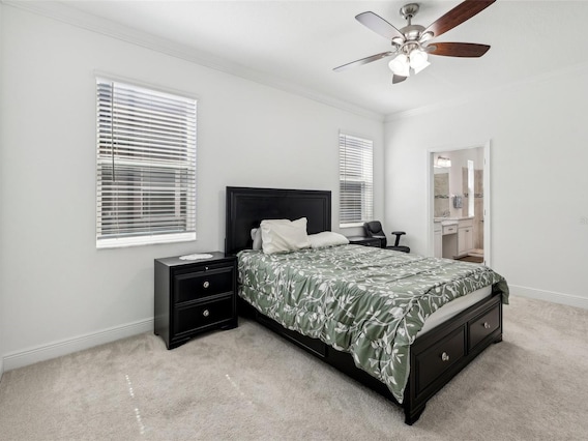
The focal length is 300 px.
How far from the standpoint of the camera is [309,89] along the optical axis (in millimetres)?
4136

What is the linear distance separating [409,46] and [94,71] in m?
2.64

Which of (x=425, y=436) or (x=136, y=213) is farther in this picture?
(x=136, y=213)

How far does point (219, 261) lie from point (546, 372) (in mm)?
2645

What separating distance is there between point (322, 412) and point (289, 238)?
1760 millimetres

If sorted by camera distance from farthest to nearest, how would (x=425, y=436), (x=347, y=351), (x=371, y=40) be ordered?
(x=371, y=40), (x=347, y=351), (x=425, y=436)

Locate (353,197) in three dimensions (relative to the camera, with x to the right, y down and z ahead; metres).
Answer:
(0.98, -0.39, 5.02)

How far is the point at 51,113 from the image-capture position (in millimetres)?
2307

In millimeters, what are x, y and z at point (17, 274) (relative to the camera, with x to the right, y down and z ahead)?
(-2081, 407, 2180)

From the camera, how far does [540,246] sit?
3843 mm

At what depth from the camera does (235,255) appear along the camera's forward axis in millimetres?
3137

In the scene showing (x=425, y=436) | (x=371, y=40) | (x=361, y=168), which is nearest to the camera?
(x=425, y=436)

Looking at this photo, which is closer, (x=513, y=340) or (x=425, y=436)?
(x=425, y=436)

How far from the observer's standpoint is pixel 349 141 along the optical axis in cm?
490

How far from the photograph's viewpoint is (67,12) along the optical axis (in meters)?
2.35

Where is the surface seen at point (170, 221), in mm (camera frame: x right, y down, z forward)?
(-1257, 4, 2986)

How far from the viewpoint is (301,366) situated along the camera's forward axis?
7.31ft

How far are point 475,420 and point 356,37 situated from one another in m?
3.11

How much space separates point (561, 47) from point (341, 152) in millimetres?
2653

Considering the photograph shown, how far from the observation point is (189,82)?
3.07 meters

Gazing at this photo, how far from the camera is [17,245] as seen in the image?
2.18m

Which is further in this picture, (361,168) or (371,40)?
(361,168)

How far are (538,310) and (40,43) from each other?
5.43 m
